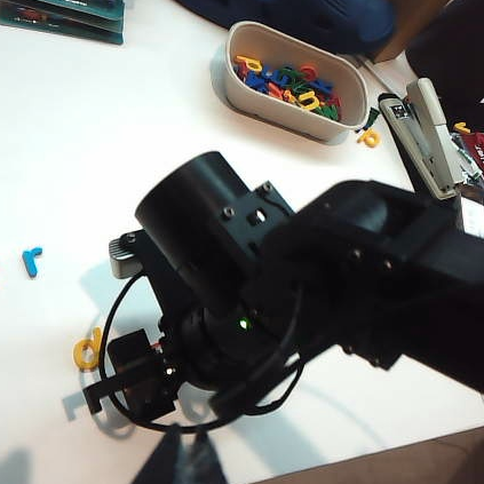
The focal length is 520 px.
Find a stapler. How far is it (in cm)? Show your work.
Location: (417, 120)
Endpoints: (406, 97), (450, 196)
Span in pixels = √((450 − 406)² + (196 − 97)²) = 108 px
Real span ≈ 15.2 cm
Distance = focal length × real span / span in pixels = 520 × 15.2 / 108 = 73.2 cm
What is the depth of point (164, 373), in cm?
34.6
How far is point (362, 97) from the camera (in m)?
0.649
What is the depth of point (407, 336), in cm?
19.2
